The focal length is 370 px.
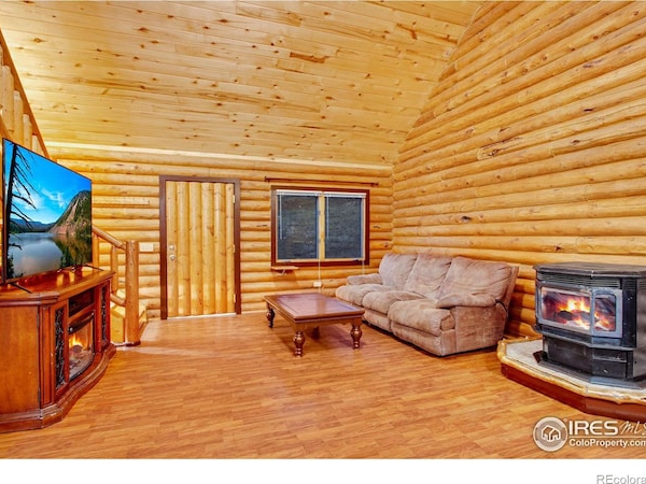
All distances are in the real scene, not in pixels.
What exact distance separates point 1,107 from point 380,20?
12.6 ft

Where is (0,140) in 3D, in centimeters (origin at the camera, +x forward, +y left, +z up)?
(311, 275, 87)

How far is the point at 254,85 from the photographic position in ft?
15.4

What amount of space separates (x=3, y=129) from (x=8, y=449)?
2441 millimetres

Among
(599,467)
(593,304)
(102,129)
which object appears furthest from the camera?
(102,129)

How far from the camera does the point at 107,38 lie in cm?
383

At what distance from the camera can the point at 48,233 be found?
2825 mm

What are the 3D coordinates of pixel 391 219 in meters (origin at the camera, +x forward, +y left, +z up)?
(6.82, -1.27, 0.41)

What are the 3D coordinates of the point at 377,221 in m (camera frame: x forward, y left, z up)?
(6.75, -1.00, 0.39)

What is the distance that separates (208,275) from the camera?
226 inches

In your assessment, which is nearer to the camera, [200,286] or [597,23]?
[597,23]

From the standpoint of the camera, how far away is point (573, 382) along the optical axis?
2665mm

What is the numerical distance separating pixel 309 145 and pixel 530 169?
3.22 meters

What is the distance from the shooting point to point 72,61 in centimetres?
400

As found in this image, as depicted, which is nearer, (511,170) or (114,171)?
(511,170)

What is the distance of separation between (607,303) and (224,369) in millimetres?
3144

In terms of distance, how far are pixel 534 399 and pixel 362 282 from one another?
3.12 meters

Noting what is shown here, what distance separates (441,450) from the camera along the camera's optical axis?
2.13 meters

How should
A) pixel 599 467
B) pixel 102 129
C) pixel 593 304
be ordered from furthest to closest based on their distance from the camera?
pixel 102 129, pixel 593 304, pixel 599 467

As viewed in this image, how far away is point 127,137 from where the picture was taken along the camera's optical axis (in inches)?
202

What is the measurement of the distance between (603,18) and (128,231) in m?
5.99

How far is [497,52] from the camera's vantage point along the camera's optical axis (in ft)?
14.2

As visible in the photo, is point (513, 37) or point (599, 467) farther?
point (513, 37)
